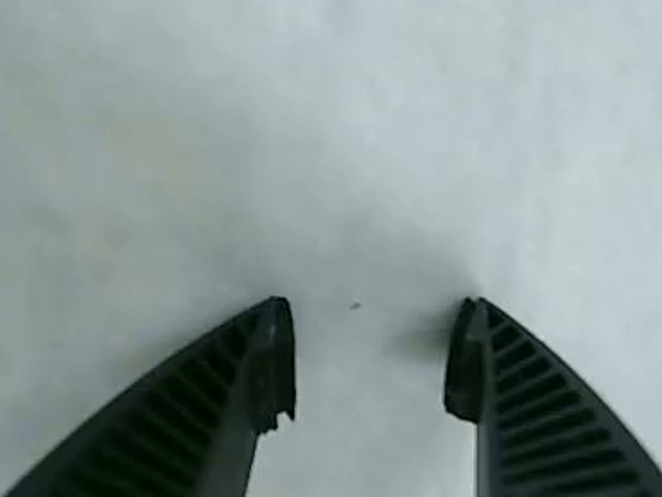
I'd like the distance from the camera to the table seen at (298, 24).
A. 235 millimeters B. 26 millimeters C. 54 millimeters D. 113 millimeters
D
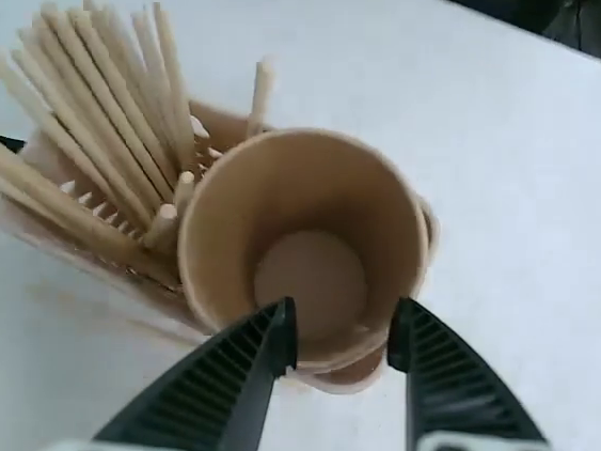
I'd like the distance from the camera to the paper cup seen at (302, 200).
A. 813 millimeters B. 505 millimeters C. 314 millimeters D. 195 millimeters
D
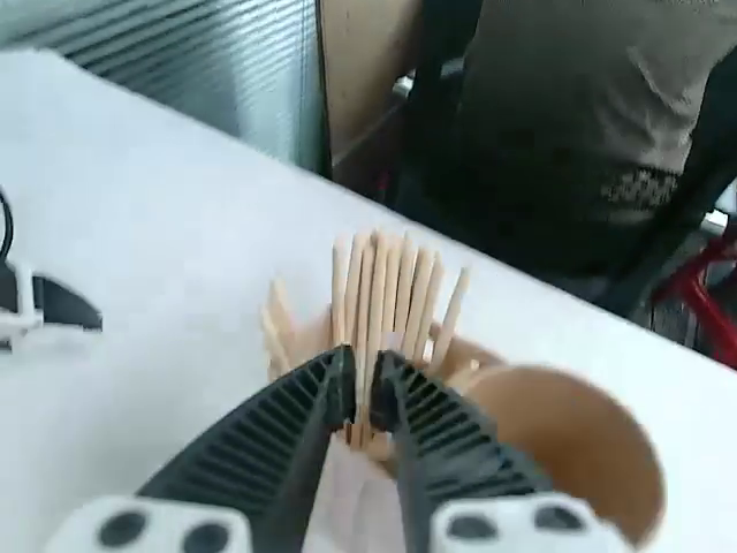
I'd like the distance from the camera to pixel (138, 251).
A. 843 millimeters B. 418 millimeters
B
